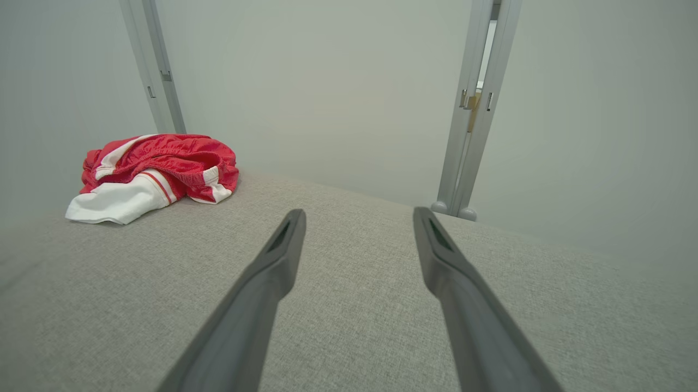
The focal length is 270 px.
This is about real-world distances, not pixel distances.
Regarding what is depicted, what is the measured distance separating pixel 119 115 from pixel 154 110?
0.11 meters

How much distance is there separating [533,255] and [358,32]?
1.828ft

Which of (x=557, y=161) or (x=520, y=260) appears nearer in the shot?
(x=520, y=260)

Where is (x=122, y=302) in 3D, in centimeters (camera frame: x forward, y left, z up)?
(22.7, 19.7, -9.4)

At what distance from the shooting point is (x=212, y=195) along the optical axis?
0.37 meters

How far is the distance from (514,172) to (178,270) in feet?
2.01

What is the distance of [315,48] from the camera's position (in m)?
0.66

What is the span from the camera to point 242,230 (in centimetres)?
31.9

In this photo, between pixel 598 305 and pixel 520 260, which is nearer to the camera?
pixel 598 305

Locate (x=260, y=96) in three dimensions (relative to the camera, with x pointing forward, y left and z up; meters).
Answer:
(0.800, 0.266, 0.299)

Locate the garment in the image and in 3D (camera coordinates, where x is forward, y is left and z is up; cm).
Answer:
[156, 172], at (36.1, 26.4, 3.2)

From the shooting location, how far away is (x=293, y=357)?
18.6cm

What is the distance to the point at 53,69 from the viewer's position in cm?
63.8

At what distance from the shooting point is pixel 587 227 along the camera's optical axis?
1.764 ft

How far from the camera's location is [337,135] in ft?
2.40

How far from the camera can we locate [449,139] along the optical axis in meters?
0.60

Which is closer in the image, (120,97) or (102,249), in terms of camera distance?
(102,249)

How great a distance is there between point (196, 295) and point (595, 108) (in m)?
0.66
